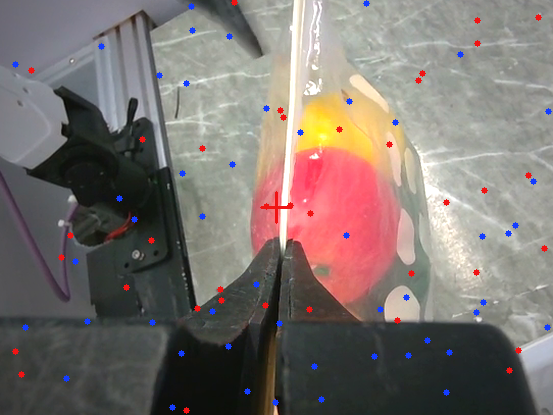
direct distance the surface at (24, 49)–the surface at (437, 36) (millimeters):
596
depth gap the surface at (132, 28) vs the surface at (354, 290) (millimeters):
432
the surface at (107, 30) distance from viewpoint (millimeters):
629
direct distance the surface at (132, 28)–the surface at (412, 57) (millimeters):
428
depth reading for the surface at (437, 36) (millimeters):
419
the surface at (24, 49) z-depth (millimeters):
623
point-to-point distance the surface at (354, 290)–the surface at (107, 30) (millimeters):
623
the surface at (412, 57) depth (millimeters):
422
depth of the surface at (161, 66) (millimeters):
565
